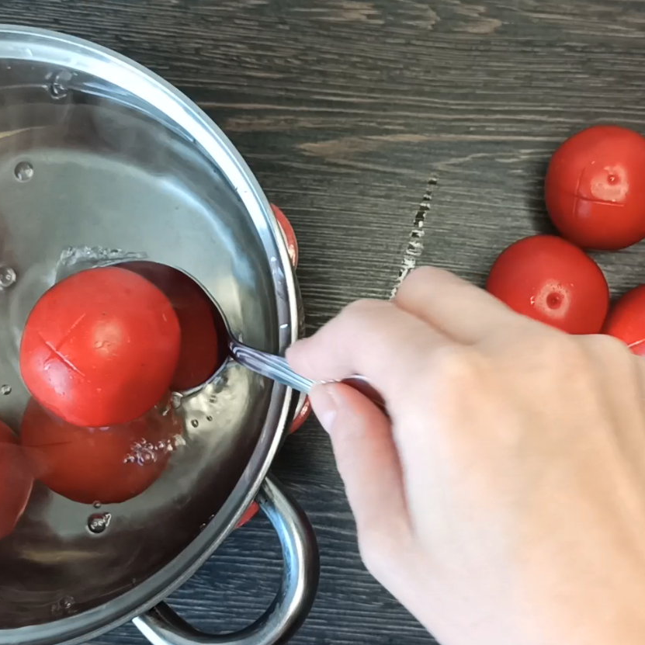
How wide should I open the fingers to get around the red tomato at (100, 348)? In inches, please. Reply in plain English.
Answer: The real width of the red tomato at (100, 348) is roughly 2.4 inches.
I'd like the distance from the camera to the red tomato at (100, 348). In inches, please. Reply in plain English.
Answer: From where the picture was taken, the red tomato at (100, 348) is about 12.2 inches away.
